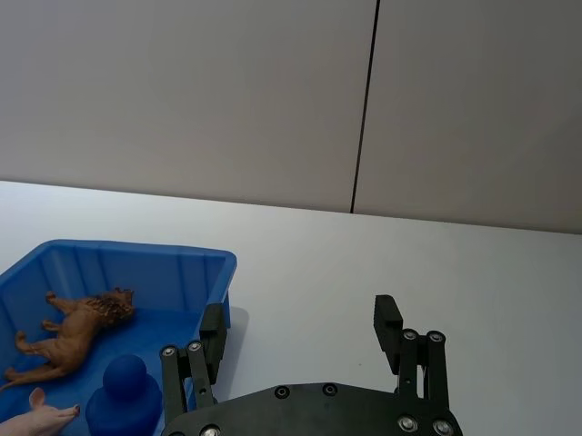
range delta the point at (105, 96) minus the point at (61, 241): 20.3 centimetres
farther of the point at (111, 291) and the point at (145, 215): the point at (145, 215)
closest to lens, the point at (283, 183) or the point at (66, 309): the point at (66, 309)
